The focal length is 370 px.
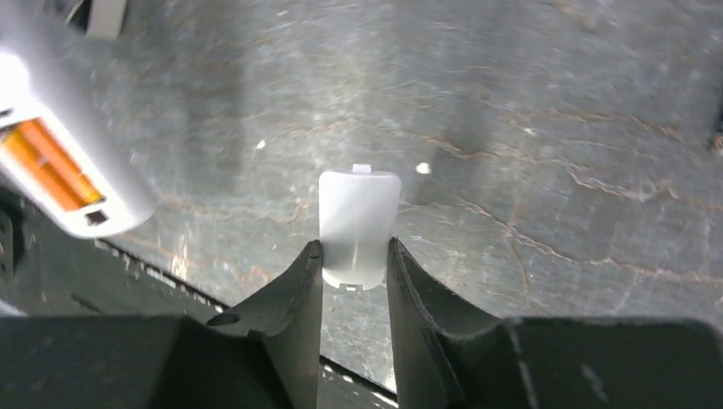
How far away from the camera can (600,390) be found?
0.030m

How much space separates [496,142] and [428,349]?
15.3cm

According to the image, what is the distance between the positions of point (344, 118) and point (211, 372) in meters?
0.176

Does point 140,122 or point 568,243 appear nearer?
point 568,243

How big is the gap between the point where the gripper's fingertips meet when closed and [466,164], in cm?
8.1

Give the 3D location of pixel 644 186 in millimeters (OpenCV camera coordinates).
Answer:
(134, -9, 172)

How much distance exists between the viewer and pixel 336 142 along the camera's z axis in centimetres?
20.9

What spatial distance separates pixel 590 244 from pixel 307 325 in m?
0.165

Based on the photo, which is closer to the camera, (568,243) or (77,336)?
(77,336)

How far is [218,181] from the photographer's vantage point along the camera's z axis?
23.9cm

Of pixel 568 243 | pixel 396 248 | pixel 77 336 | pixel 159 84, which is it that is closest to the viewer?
pixel 77 336

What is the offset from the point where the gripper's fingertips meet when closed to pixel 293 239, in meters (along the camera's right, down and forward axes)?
(-0.041, 0.004, 0.086)

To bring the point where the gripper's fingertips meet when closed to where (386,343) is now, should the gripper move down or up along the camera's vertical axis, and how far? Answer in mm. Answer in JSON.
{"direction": "down", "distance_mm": 73}

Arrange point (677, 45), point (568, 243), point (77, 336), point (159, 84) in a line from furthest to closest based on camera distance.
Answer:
1. point (159, 84)
2. point (568, 243)
3. point (677, 45)
4. point (77, 336)

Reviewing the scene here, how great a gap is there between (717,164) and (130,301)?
38.0 cm

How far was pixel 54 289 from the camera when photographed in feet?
1.021

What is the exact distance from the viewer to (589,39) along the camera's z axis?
0.531 feet

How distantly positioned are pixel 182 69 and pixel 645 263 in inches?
10.91

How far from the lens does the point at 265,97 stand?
21.3 cm

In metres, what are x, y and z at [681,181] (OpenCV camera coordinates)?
(0.148, -0.011, 0.168)

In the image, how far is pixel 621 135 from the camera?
16.9cm

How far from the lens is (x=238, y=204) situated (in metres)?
0.240

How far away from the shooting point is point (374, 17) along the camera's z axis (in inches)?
7.25

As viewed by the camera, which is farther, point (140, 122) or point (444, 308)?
point (140, 122)

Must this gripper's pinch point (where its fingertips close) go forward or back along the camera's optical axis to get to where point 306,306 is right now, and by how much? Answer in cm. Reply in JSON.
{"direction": "back", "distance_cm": 6.2}

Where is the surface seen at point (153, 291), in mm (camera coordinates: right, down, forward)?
(-160, 68, 285)

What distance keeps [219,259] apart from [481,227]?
176 millimetres
